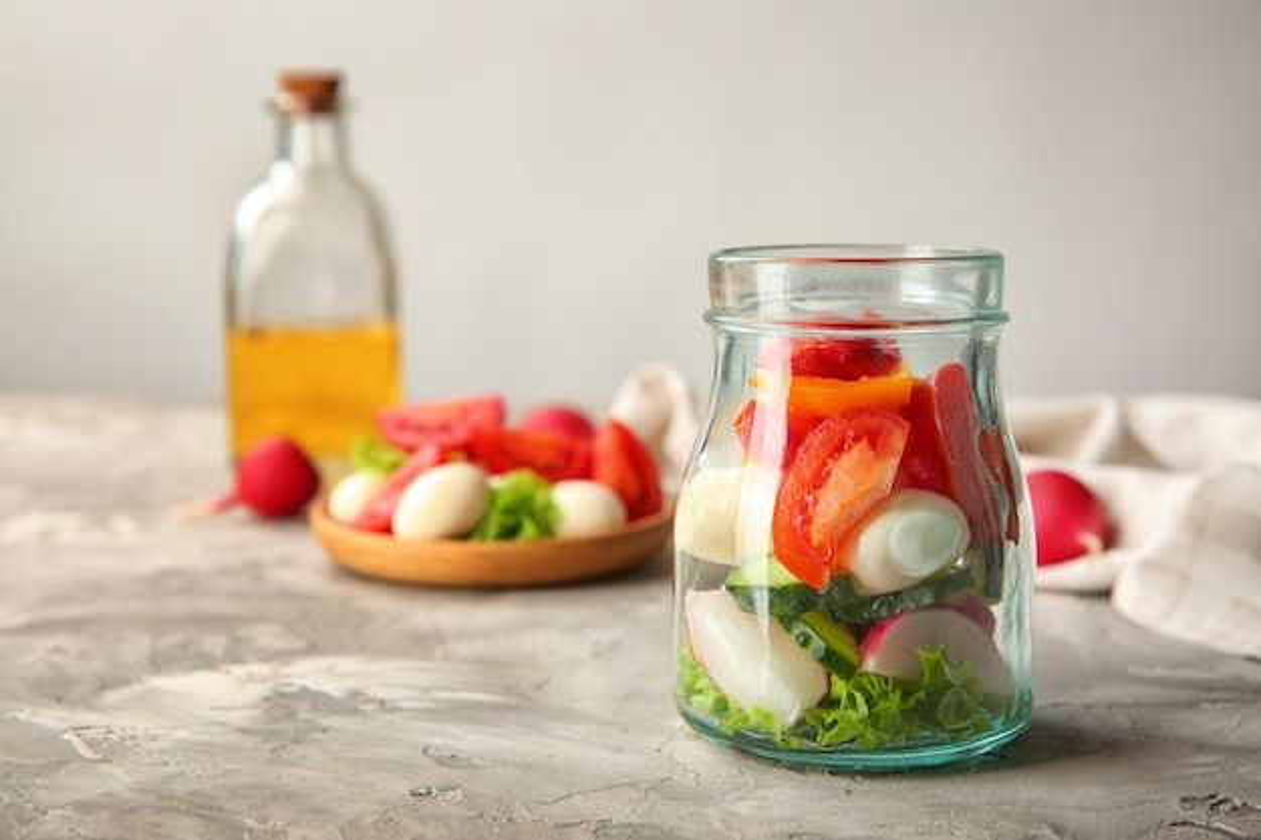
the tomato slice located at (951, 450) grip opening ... 2.0cm
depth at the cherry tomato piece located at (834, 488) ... 62.2cm
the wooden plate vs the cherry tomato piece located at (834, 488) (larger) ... the wooden plate
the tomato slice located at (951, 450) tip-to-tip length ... 4.3cm
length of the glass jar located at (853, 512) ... 12.6cm
